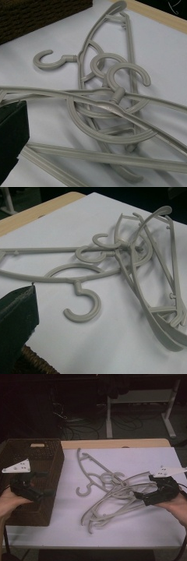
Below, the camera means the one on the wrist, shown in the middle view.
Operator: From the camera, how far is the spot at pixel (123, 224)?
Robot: 518 mm
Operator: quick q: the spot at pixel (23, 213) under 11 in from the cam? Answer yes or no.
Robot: No
